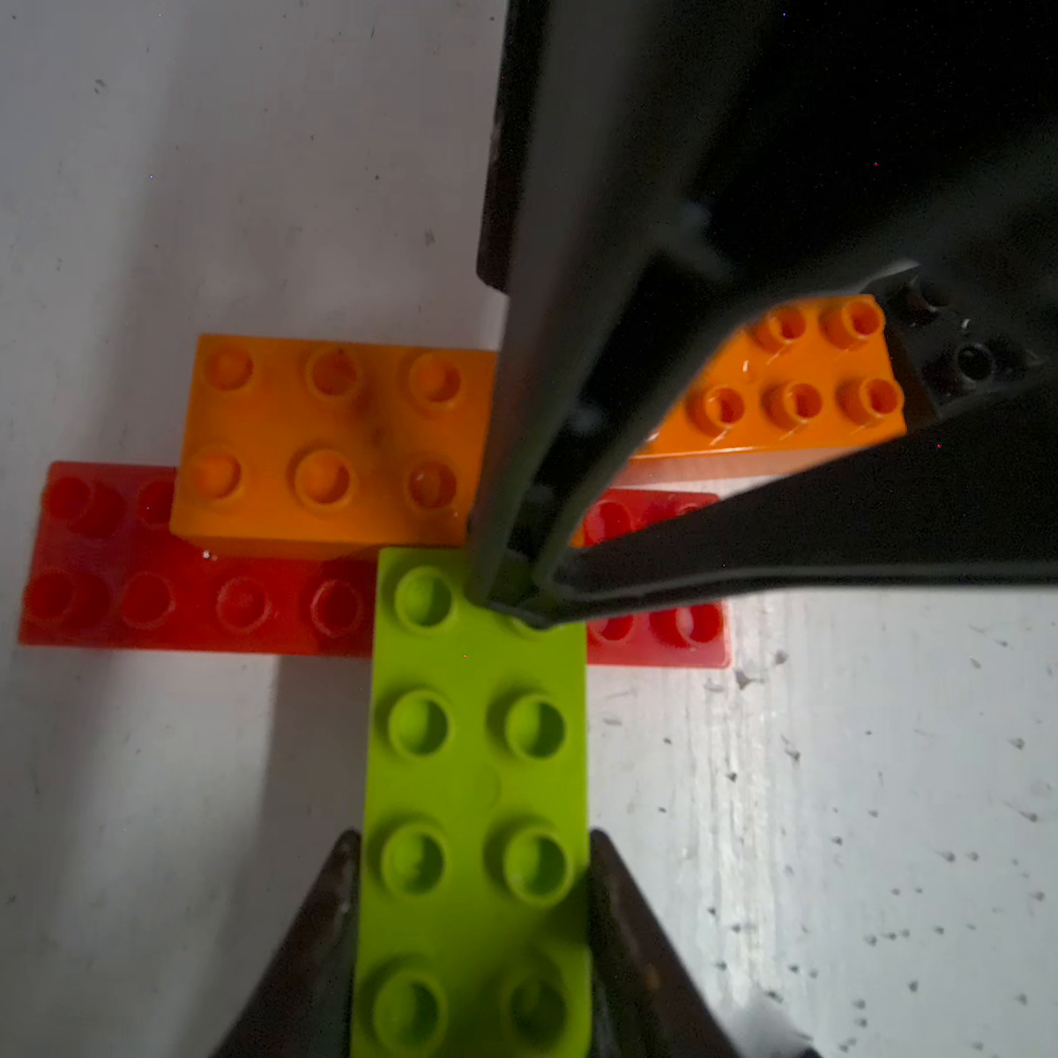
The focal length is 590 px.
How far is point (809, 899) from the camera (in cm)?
12.0
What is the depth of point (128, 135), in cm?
14.7
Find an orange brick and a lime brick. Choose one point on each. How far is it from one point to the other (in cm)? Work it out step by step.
Orange brick: at (331, 446), depth: about 9.2 cm
Lime brick: at (472, 897), depth: about 7.9 cm
Difference across the image: about 6.1 cm
Depth difference = 9.2 - 7.9 = 1.3 cm
Straight-line distance = sqrt(difference across the image^2 + depth difference^2) = sqrt(6.1^2 + 1.3^2) = 6.2 cm
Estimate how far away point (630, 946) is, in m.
0.069
